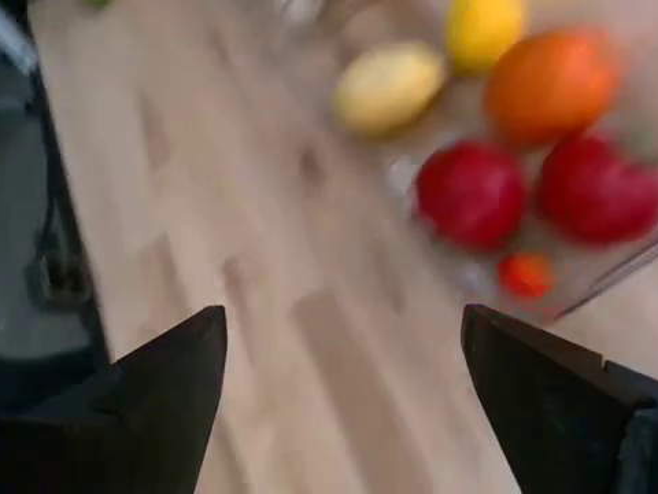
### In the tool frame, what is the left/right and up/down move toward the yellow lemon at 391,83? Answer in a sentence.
Centering the claw on the yellow lemon at 391,83 means moving it 1.8 inches right and 2.2 inches up.

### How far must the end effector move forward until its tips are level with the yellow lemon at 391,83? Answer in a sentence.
Only counting the approach direction, the yellow lemon at 391,83 is forward of the fingertip plane by 9.3 inches.

